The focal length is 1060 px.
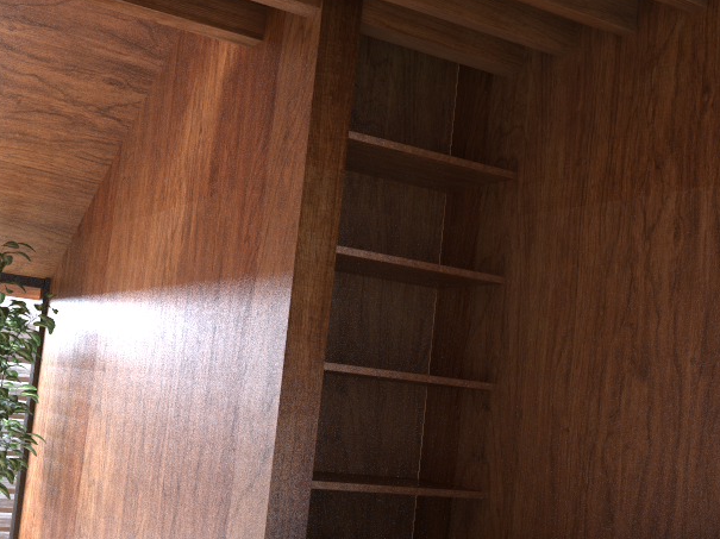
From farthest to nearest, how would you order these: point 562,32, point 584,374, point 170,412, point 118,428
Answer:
1. point 118,428
2. point 170,412
3. point 562,32
4. point 584,374

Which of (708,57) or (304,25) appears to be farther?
(304,25)

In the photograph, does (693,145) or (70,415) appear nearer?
(693,145)

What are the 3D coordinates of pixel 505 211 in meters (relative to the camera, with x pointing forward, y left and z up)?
(3.82, -0.52, 0.21)

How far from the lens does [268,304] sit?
3.44 metres

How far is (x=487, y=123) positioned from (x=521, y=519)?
147cm

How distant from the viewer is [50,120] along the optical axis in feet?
16.0

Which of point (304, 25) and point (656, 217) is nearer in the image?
point (656, 217)

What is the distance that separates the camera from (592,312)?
11.0 feet

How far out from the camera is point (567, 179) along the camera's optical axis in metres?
3.57

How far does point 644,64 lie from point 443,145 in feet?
3.28

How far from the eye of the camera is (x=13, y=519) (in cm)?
572

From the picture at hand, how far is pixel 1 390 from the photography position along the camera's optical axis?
16.8ft

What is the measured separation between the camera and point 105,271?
5025mm

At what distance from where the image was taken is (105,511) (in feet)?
14.8

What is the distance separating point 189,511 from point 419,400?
965 mm

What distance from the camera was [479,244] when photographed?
155 inches

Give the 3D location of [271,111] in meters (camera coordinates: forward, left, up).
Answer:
(3.64, 0.30, 0.54)

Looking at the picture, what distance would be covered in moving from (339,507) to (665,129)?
1.74 meters

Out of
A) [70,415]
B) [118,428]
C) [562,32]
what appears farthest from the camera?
[70,415]

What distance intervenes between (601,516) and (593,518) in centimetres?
3

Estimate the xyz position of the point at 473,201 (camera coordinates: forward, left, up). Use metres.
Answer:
(4.00, -0.42, 0.25)

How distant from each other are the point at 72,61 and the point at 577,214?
239 cm
